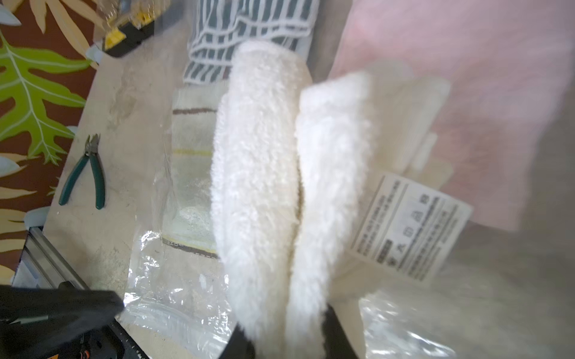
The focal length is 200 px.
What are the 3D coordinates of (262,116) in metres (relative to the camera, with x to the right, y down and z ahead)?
(-0.008, -0.021, 0.071)

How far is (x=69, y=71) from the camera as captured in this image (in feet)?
1.472

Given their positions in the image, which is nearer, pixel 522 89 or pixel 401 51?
pixel 522 89

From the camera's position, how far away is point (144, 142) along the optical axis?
13.45 inches

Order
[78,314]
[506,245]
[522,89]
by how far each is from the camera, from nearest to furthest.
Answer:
[78,314] < [522,89] < [506,245]

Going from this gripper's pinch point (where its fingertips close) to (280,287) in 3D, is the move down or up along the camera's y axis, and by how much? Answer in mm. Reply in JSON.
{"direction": "up", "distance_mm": 19}

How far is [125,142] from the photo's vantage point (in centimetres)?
36.4

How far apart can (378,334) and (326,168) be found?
18.5 cm

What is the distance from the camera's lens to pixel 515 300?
0.147 m

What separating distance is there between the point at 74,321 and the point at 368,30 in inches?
10.41

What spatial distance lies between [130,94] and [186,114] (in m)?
0.216

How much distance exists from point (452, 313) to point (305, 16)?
282 millimetres

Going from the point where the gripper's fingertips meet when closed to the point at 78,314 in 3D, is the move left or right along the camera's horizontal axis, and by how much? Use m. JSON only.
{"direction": "left", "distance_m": 0.092}

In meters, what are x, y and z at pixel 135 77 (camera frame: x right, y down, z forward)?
(-0.285, -0.180, 0.381)

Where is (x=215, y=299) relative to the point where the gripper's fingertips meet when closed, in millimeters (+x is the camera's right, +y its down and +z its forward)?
(-86, 86, 150)

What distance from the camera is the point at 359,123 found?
6.1 centimetres

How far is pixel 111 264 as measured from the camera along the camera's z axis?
13.10 inches

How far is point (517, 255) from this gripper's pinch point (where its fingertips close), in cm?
18.0

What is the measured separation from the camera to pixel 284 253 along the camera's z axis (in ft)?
0.212

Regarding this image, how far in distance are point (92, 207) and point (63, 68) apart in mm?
307

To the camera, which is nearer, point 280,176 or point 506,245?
point 280,176

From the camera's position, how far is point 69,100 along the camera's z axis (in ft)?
1.513

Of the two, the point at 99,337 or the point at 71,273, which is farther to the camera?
the point at 71,273

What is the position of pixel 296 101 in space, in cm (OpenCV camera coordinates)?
(0.4, -2.6, 7.4)

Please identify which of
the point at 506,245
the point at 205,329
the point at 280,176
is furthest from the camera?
the point at 205,329

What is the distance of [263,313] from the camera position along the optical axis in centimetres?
6.1

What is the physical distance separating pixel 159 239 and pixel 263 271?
0.298 m
